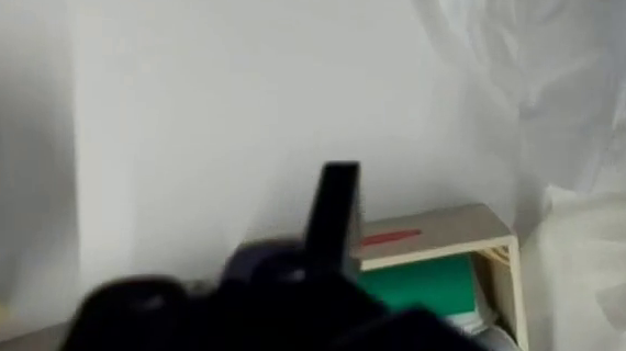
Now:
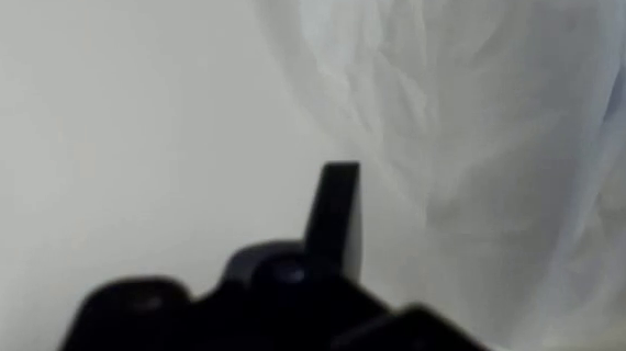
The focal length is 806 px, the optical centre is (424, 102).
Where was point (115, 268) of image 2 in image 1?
[332, 154]
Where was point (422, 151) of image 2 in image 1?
[514, 75]
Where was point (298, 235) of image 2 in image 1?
[438, 130]
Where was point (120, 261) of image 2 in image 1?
[334, 150]
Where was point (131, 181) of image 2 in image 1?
[337, 102]
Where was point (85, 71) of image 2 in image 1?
[305, 36]
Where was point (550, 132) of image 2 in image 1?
[596, 63]
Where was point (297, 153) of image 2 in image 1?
[435, 79]
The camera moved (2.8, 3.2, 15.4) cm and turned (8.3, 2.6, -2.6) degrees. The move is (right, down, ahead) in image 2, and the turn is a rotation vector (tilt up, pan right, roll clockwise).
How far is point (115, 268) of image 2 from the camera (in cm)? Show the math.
Same point in image 1: (332, 154)
Lens distortion: small
With the camera's turn undone = (332, 154) rotated by (-8.3, -2.6, 2.6) degrees = (287, 269)
Parallax in x = 287 - 115 = 172 px
Pixels from centre = 287 - 424 = -137 px
Depth = (focal length × move right - pixels from centre × move ahead) / parallax = (806 × 2.8 - (-137) × 15.4) / 172 = (2256.8 - (-2109.8)) / 172 = 4366.6 / 172 = 25.4 cm
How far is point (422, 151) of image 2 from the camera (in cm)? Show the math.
Same point in image 1: (514, 75)
Lens distortion: small
With the camera's turn undone = (514, 75) rotated by (-8.3, -2.6, 2.6) degrees = (476, 195)
Parallax in x = 476 - 422 = 54 px
Pixels from centre = 476 - 424 = 52 px
Depth = (focal length × move right - pixels from centre × move ahead) / parallax = (806 × 2.8 - 52 × 15.4) / 54 = (2256.8 - 800.8) / 54 = 1456 / 54 = 27.0 cm
